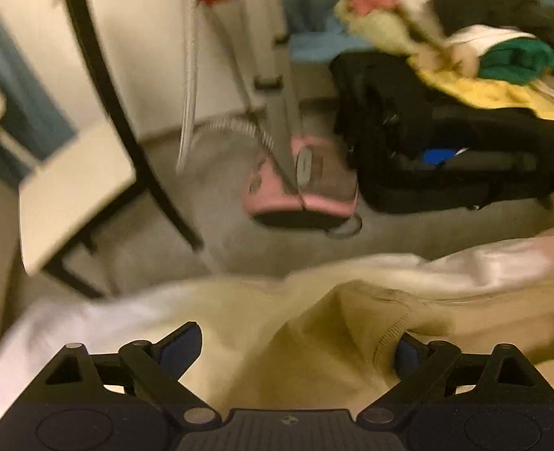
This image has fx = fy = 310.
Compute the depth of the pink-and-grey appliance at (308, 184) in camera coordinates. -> 78.7 centimeters
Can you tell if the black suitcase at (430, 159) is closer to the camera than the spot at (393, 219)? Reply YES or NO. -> YES
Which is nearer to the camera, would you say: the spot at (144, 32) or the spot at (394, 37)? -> the spot at (394, 37)
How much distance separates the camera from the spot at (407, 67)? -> 57.1 centimeters
